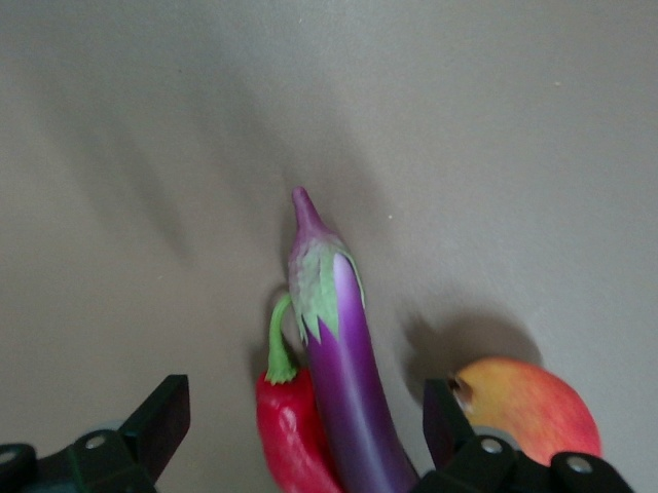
the purple eggplant at (371, 459) L-R distance from jaws (centimetres; use signs: + is right): 3.0
forward distance from the jaw tips along the gripper's axis to the apple at (508, 394) (centimetres): 3.5
end effector to the chili pepper at (293, 439) axial (centimetres): 4.3
